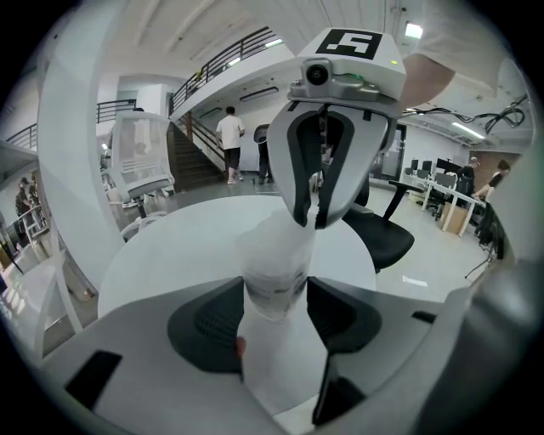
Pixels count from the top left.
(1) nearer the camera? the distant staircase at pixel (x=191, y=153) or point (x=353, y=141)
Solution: point (x=353, y=141)
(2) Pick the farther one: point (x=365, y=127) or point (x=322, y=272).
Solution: point (x=322, y=272)
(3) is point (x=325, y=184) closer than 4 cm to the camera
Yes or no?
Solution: No
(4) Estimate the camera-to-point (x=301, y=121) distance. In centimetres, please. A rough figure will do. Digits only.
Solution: 10
